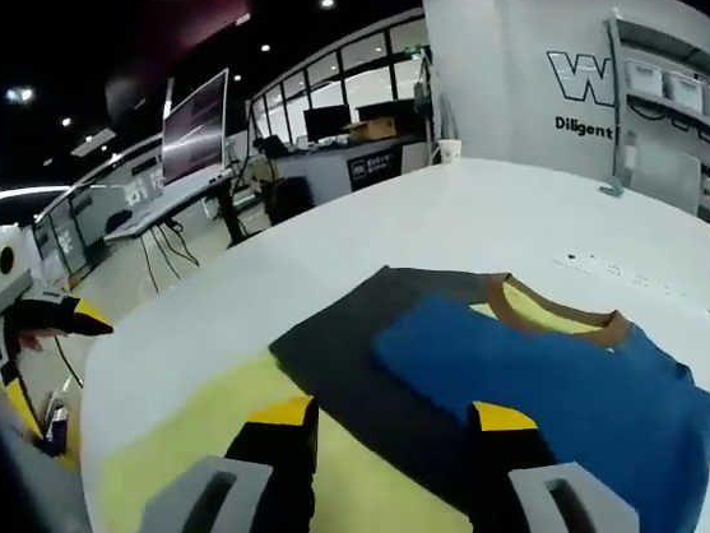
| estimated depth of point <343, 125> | 2.646 m. |
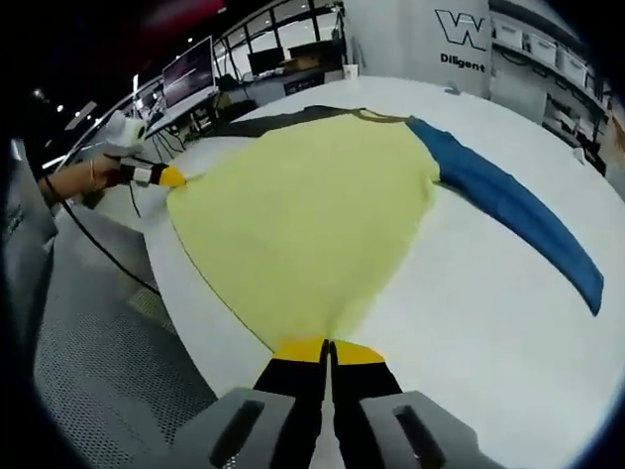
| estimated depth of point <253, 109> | 2.257 m. |
